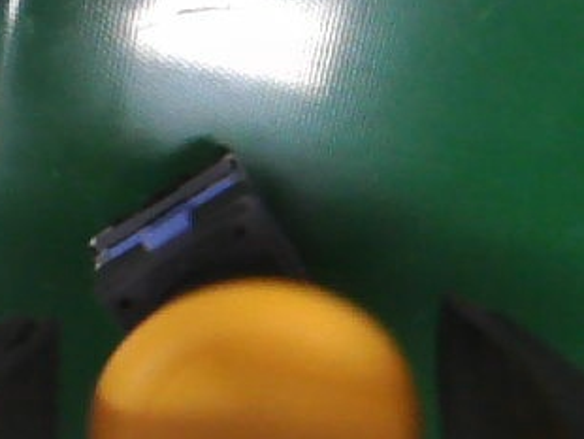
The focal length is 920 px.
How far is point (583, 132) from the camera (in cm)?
18.6
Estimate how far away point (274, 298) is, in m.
0.133
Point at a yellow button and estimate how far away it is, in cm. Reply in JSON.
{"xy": [255, 415], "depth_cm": 12.5}
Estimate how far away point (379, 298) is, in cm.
18.7
